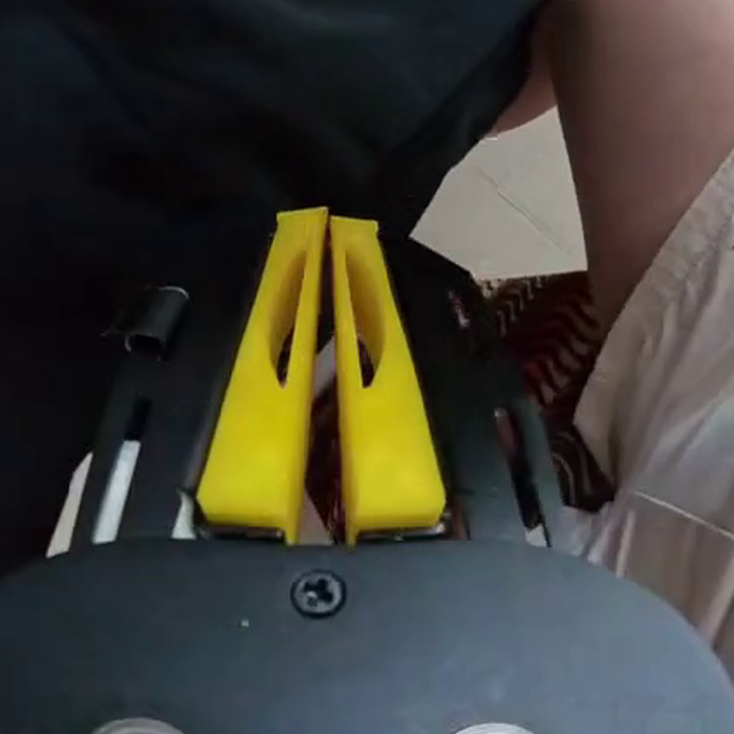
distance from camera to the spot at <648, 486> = 223 mm
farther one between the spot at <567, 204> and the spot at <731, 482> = the spot at <567, 204>
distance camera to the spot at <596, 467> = 302 mm
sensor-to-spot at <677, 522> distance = 199 mm
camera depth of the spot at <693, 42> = 188 mm
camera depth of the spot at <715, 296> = 202 mm
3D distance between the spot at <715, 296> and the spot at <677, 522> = 106 mm
